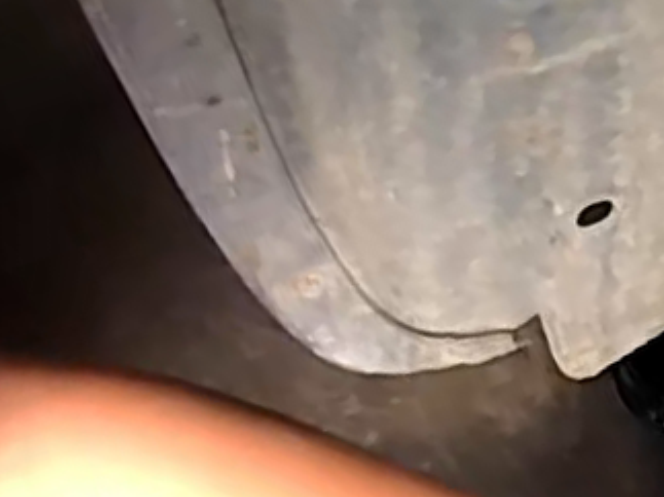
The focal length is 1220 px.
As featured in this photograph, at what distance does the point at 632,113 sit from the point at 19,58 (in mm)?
815

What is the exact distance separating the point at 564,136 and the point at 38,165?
0.70 metres

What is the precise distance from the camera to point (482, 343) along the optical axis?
1.149 ft

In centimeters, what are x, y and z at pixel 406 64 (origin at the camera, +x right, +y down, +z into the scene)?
(1.8, -4.4, 29.1)

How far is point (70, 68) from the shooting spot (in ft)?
3.34

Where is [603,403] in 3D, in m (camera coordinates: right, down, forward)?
(0.182, 0.104, 0.826)

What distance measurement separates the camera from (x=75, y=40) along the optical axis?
3.413 ft

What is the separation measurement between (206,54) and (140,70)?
0.042 feet

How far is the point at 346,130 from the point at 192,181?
1.93 inches

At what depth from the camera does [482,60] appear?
298 mm

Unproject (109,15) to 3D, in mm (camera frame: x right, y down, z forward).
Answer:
(-38, -40, 207)

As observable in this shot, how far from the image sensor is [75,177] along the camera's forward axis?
3.050 ft

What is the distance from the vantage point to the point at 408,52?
11.34 inches

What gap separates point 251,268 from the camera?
28.7cm

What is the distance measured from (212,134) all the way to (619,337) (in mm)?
188

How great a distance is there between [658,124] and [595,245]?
0.04 m

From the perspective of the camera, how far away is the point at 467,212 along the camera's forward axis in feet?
1.09

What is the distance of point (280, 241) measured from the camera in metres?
0.28
